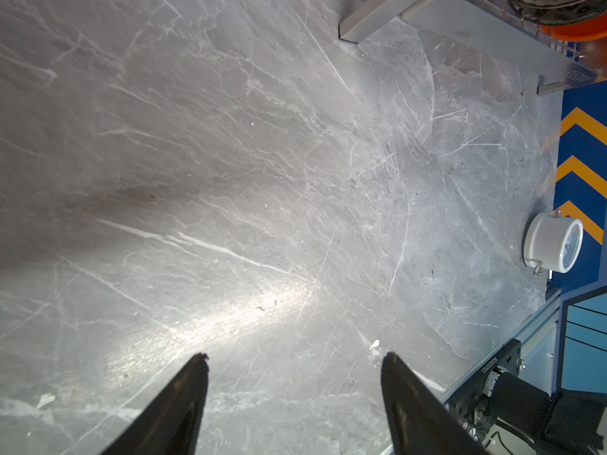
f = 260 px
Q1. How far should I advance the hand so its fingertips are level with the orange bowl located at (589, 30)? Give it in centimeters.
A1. 25.8 cm

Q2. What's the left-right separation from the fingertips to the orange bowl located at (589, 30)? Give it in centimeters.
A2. right 30.4 cm

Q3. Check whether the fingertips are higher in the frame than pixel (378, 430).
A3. yes

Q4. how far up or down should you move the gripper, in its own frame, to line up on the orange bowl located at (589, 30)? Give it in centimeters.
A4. up 13.6 cm

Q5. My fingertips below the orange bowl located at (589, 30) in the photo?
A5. yes

